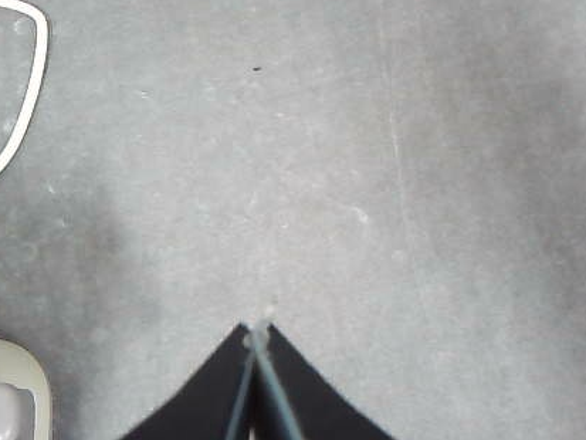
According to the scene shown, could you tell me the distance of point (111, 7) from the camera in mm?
492

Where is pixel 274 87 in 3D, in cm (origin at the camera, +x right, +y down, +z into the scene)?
(-1.3, -9.6, 46.1)

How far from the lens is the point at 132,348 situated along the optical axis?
0.409 metres

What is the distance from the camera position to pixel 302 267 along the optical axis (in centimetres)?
41.9

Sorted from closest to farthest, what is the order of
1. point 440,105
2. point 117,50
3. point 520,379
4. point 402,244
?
1. point 520,379
2. point 402,244
3. point 440,105
4. point 117,50

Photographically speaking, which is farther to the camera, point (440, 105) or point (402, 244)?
point (440, 105)

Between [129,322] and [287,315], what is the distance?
0.103 metres

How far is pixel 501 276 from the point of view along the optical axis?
41.0 centimetres

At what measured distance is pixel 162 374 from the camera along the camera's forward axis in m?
0.404

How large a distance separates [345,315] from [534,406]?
0.121 m

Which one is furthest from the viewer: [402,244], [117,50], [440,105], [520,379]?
[117,50]

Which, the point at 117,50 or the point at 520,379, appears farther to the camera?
the point at 117,50

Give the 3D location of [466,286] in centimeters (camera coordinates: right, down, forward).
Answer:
(10.9, 4.2, 40.9)

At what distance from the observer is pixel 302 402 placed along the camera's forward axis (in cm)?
9.6

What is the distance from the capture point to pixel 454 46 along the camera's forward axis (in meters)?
0.462

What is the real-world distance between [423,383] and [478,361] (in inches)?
1.43

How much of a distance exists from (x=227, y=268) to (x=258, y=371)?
1.033 ft

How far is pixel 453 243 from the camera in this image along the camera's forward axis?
16.47 inches

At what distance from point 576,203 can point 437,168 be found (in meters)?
0.089

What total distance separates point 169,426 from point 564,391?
0.356 m

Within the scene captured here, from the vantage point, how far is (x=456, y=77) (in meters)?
0.454

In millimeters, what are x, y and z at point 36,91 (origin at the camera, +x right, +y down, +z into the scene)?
(-191, -96, 470)

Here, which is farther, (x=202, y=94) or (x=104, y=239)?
(x=202, y=94)
